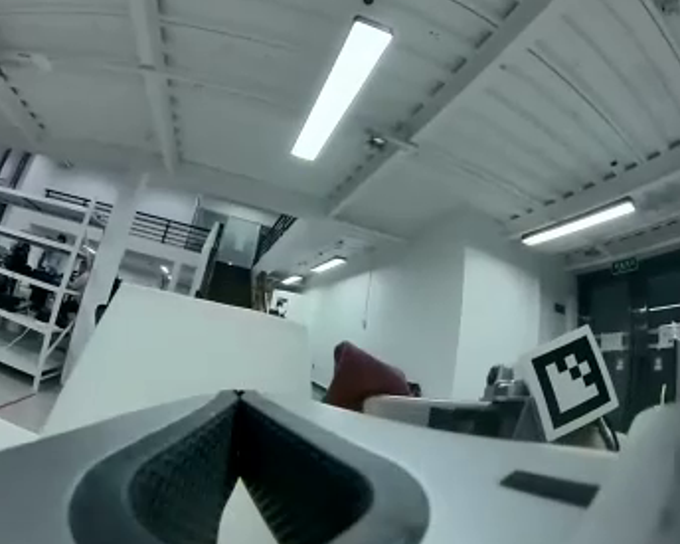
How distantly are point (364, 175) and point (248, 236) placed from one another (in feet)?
11.189

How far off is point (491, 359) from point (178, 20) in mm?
3920

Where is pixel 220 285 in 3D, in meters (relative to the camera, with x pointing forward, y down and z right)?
(5.769, 0.311, -2.405)

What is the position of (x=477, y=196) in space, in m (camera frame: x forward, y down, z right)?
(3.123, -0.738, 1.441)

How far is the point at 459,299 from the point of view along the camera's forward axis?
3.087 meters

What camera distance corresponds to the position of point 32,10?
0.880 metres

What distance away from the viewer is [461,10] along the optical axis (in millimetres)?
1341

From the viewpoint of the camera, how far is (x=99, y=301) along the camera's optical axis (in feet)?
7.560

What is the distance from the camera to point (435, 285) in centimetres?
342.2

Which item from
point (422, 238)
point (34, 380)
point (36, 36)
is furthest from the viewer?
point (422, 238)

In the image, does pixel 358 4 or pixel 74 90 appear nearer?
pixel 358 4

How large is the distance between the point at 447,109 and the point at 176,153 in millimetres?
2667

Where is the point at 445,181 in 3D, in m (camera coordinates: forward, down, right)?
(2.939, -0.853, 1.053)

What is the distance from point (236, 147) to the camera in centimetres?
273.0

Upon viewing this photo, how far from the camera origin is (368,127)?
7.123 ft

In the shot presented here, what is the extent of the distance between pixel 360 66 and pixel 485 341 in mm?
2761

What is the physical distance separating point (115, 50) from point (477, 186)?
11.206 ft

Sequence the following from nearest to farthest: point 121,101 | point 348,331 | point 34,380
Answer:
point 34,380 < point 121,101 < point 348,331

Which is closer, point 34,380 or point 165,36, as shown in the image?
point 165,36

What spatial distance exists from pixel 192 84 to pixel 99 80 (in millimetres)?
903

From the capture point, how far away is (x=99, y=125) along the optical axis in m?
2.256

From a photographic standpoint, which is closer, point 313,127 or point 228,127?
point 313,127

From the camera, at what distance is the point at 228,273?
5.878 m
